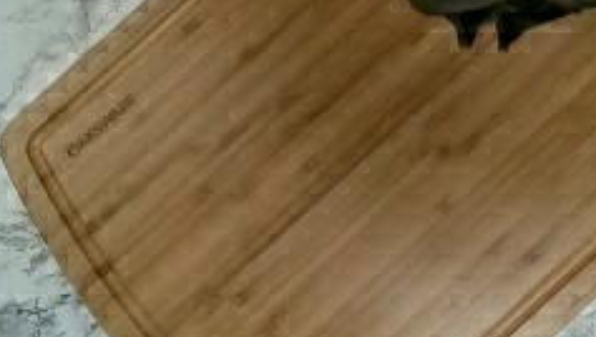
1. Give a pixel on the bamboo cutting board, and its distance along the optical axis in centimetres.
335,222, 42.3 centimetres
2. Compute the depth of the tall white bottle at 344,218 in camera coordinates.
This photo doesn't show any tall white bottle.
